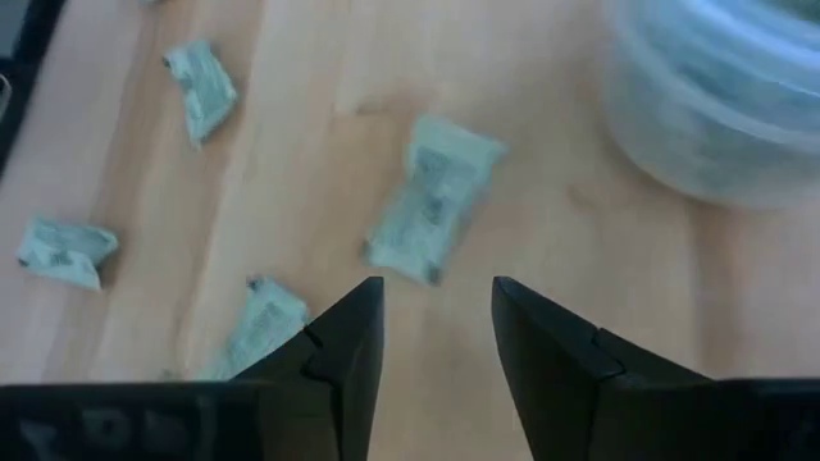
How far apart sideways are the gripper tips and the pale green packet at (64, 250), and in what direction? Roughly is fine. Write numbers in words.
left by one hundred sixty-four millimetres
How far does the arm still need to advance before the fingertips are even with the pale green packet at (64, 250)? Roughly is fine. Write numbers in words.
seventy-four millimetres
